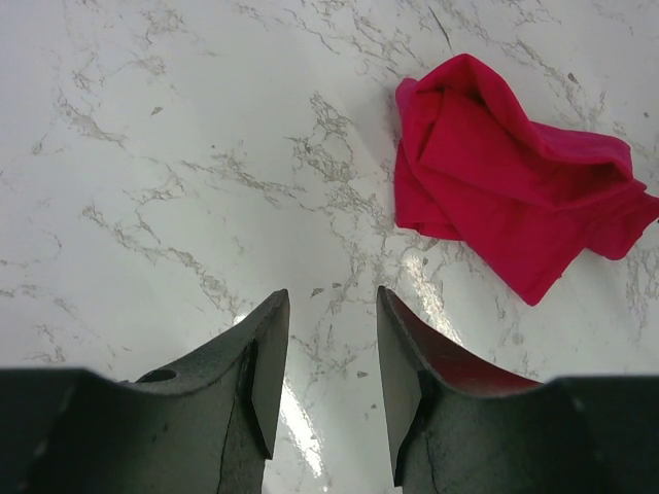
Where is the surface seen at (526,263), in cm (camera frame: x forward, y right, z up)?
(38.6, 18.4, -1.5)

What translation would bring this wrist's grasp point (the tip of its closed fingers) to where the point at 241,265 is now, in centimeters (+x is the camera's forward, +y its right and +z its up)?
(23.2, -8.7, 0.3)

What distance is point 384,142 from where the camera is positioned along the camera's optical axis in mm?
403

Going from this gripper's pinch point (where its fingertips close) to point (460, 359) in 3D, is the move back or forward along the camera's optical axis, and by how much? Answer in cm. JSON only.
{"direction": "back", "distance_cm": 6.4}

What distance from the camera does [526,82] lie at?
42.5 centimetres

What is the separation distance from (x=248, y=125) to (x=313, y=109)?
2.56 inches

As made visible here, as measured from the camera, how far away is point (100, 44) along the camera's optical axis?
1.224 feet

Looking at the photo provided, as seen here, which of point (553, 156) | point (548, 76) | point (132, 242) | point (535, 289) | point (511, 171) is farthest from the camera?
point (548, 76)

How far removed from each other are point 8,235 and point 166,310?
0.153m

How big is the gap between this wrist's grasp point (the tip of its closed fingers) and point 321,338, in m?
0.248

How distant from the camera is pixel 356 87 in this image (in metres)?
0.402

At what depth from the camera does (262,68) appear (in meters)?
0.391

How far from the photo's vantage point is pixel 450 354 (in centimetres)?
8.9

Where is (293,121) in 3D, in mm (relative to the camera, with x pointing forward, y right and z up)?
(393, -40, 123)

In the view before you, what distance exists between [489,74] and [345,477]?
381 millimetres

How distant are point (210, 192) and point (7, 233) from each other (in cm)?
18.1

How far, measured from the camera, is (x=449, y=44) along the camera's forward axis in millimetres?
416

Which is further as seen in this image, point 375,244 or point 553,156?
point 375,244

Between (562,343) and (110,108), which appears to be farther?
(562,343)

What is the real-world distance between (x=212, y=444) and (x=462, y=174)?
33.2 centimetres

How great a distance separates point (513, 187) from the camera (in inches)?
13.53

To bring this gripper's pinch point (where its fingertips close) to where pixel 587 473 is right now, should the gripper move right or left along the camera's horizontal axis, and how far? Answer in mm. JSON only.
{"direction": "right", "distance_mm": 22}

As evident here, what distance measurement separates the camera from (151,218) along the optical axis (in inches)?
14.68

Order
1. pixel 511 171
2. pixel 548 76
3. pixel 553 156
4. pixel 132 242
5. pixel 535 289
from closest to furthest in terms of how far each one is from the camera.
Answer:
pixel 553 156 < pixel 511 171 < pixel 132 242 < pixel 535 289 < pixel 548 76

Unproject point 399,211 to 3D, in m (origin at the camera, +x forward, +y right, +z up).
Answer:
(0.389, 0.061, 0.036)

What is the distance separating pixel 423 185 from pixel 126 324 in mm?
300

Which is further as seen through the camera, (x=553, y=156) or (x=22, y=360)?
(x=22, y=360)
